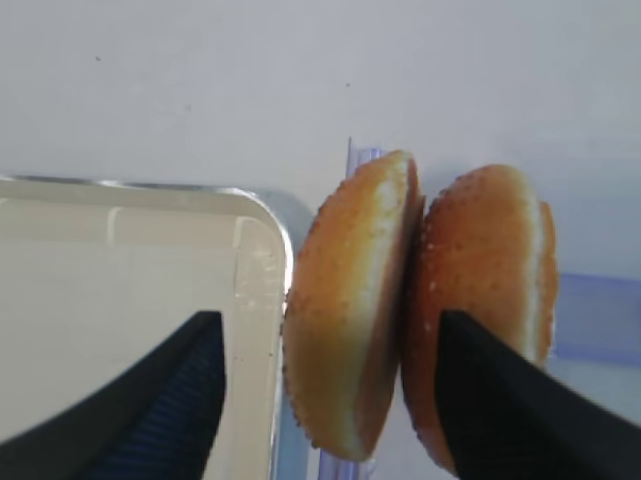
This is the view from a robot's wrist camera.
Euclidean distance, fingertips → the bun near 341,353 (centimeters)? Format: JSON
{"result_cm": 0.3}

